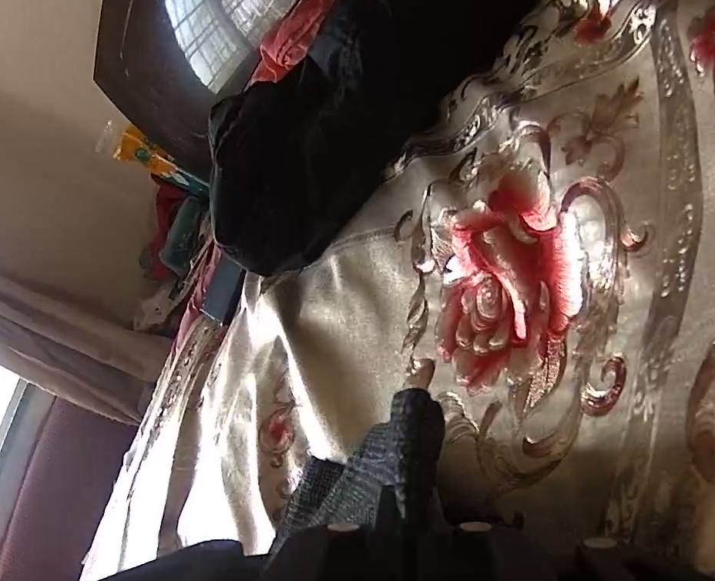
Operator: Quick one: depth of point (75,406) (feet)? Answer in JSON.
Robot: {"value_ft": 6.6}
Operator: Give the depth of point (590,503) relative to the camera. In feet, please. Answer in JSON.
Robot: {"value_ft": 0.5}
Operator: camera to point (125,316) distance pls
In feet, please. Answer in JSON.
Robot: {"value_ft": 7.0}
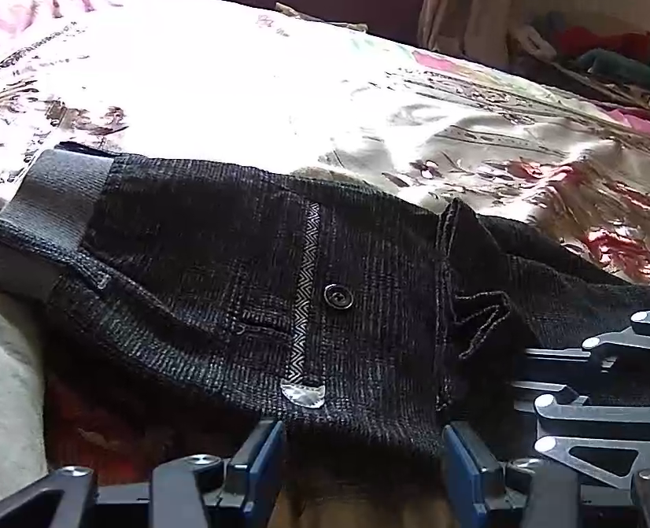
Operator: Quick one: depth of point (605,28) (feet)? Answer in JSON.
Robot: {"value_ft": 7.0}
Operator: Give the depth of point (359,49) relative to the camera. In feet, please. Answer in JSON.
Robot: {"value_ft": 3.4}
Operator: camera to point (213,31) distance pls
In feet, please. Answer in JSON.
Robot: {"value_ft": 2.9}
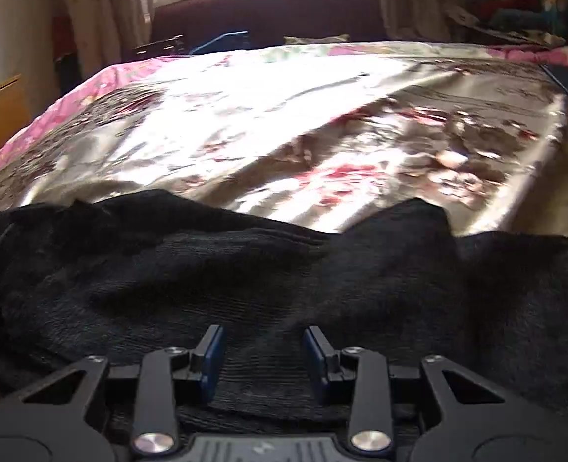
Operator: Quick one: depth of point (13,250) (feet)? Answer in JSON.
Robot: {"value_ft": 0.9}
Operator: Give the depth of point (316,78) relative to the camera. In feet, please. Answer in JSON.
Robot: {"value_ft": 2.3}
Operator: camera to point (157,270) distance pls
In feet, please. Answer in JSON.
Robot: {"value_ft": 0.8}
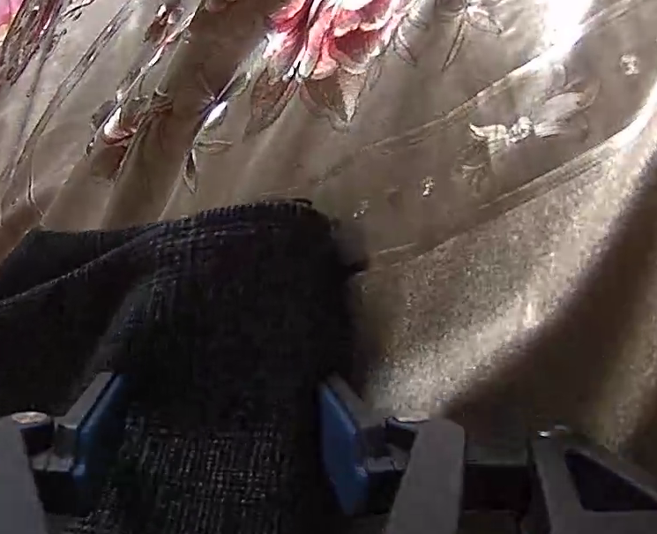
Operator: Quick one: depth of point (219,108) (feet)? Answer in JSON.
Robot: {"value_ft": 0.8}
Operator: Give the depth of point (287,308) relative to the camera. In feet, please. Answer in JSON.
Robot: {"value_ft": 0.5}
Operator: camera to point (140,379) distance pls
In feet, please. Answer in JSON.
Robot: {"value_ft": 0.5}
